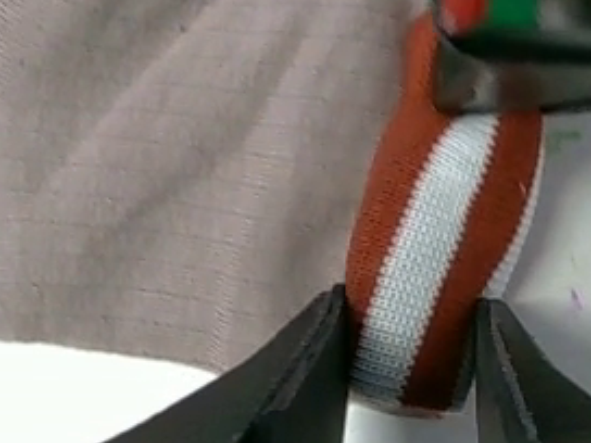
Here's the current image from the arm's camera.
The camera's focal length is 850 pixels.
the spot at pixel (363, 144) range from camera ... 6.5 inches
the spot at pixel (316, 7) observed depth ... 6.6 inches
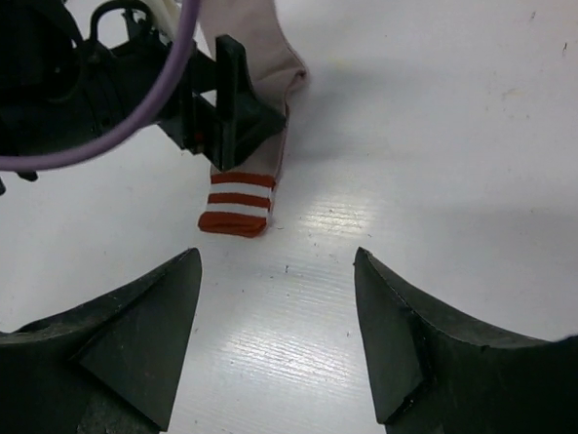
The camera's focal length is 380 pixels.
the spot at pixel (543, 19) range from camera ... 11.3 inches
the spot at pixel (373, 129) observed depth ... 12.8 inches
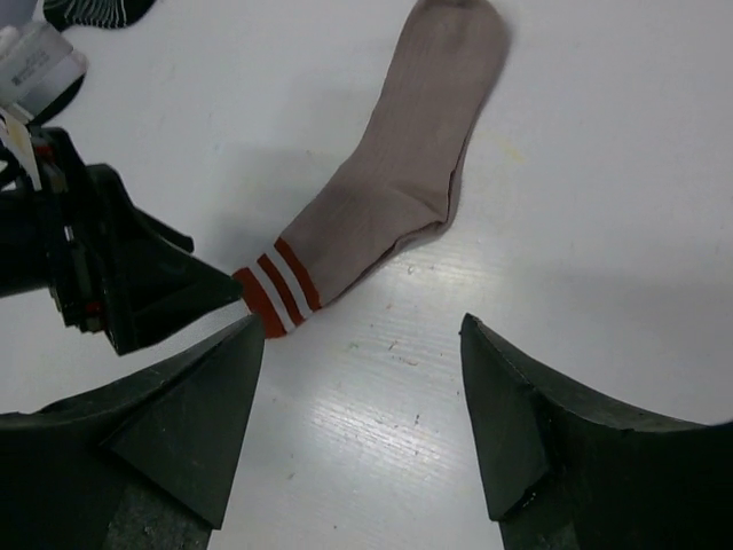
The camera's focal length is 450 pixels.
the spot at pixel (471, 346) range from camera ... 5.1 inches
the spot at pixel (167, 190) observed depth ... 17.1 inches
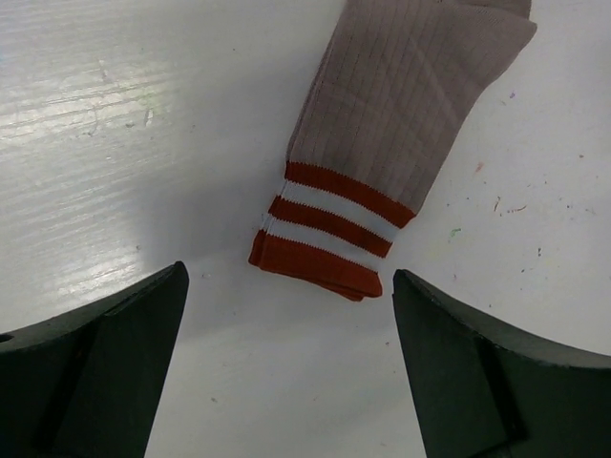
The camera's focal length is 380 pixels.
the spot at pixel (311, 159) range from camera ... 7.2 inches
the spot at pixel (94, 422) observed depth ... 3.4 inches
